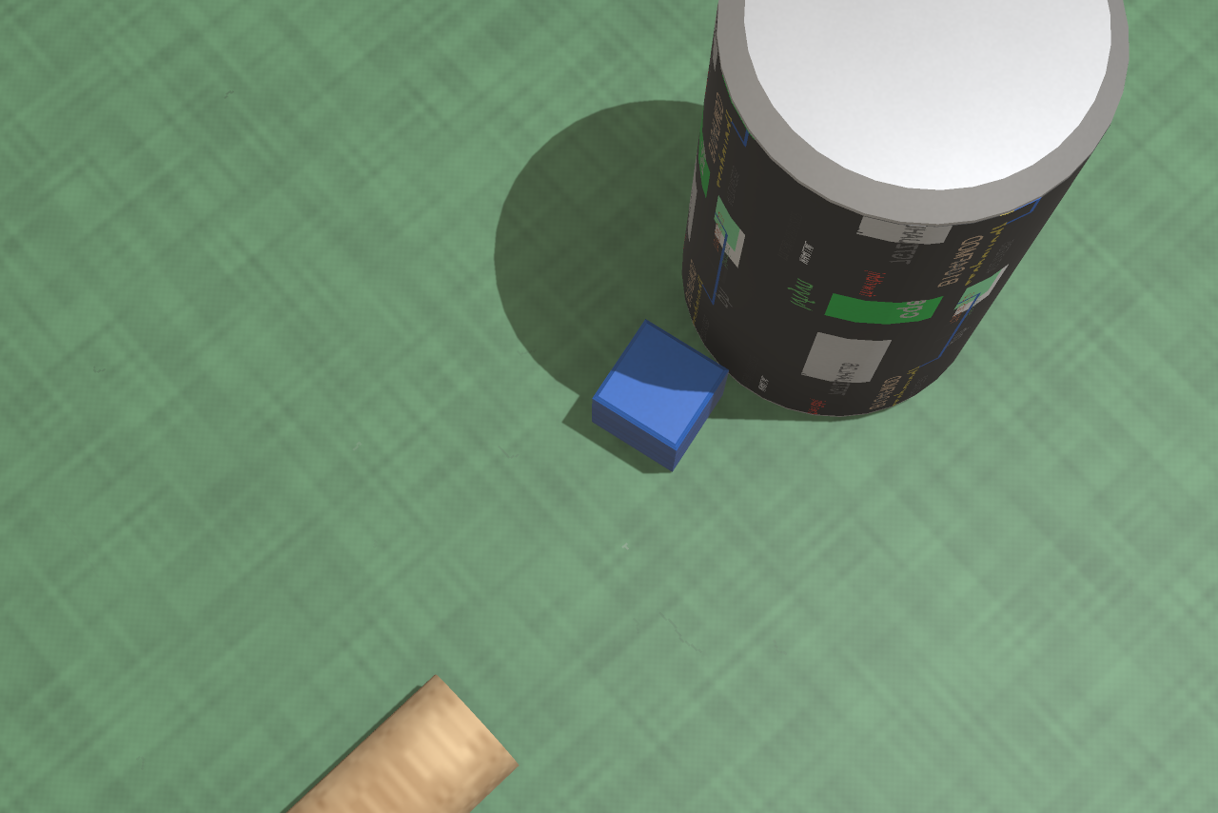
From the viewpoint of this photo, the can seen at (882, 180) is twenty-eight centimetres away.
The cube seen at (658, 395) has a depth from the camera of thirty-seven centimetres.
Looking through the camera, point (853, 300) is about thirty-two centimetres away.
